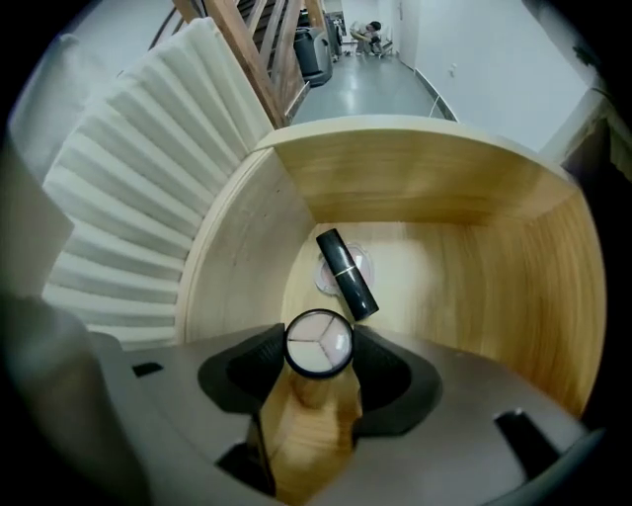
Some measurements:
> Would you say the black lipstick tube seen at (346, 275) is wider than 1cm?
yes
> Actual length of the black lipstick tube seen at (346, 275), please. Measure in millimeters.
Maybe 80mm.
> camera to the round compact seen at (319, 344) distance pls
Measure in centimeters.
Approximately 9.1cm.
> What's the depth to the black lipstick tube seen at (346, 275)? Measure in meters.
Around 0.120m.
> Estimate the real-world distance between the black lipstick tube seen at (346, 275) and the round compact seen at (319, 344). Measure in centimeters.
It's about 5.6cm.
